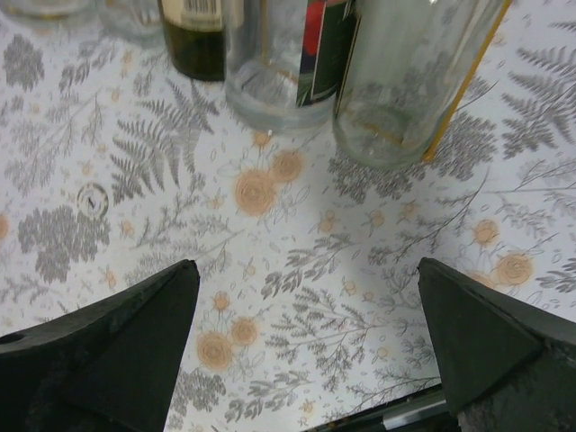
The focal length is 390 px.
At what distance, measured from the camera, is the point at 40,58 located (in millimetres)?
449

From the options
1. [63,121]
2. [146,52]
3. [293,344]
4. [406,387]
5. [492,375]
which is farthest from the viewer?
[63,121]

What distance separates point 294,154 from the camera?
0.369m

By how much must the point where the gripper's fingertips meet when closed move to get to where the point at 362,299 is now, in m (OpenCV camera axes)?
(0.062, 0.058, 0.209)

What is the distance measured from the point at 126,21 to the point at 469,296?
39.2cm

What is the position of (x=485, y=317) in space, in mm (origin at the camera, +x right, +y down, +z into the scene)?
(47, 24, 90)

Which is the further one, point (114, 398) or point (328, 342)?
point (328, 342)

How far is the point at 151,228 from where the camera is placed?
421 mm

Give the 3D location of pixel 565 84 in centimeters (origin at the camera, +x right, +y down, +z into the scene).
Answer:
(22.3, -10.6, 29.9)

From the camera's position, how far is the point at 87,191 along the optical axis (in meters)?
0.438

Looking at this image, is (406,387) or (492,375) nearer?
(492,375)

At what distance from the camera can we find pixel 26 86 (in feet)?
1.502

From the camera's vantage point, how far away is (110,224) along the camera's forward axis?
0.436 m

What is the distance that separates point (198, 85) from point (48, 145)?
0.198 meters

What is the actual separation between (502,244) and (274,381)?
0.825 feet

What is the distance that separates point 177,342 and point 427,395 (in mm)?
298

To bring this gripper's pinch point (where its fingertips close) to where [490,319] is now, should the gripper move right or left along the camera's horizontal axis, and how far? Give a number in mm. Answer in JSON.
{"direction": "right", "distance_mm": 40}

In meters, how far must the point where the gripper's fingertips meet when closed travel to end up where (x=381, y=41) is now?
0.146

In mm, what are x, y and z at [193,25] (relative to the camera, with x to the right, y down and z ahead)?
(-72, -144, 300)

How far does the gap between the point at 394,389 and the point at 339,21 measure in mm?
312

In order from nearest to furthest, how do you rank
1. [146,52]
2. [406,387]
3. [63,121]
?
1. [406,387]
2. [146,52]
3. [63,121]

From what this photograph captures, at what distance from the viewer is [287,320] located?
381mm

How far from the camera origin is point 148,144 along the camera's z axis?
1.363 ft

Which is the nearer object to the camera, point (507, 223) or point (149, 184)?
point (507, 223)

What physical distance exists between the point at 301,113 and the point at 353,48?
0.065 m

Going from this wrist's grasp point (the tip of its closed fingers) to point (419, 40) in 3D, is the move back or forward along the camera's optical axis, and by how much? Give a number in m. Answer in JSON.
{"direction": "forward", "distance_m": 0.059}

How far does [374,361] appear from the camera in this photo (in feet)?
1.175
